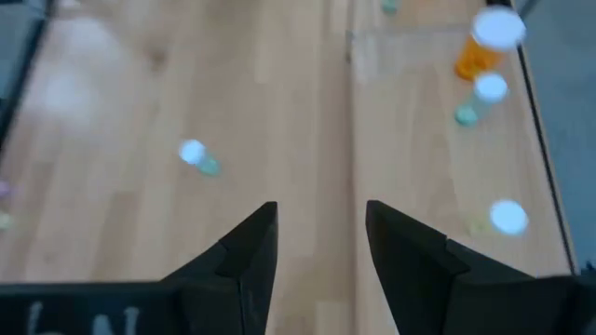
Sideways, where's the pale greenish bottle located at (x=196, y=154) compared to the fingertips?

left by 0.124 meters

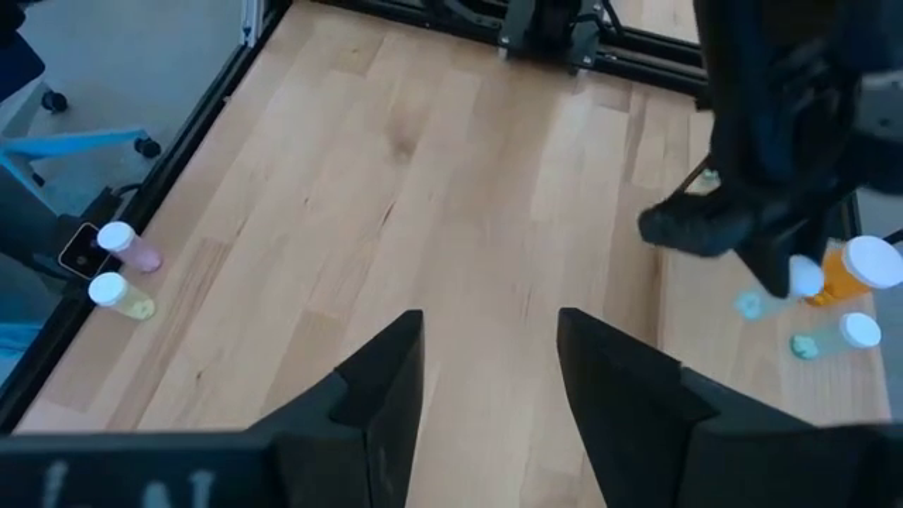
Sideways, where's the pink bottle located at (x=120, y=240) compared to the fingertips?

left by 0.299 meters

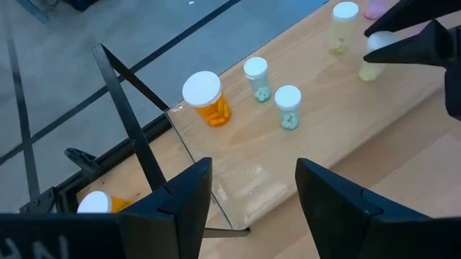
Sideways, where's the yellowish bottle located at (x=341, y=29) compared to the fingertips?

right by 0.120 meters

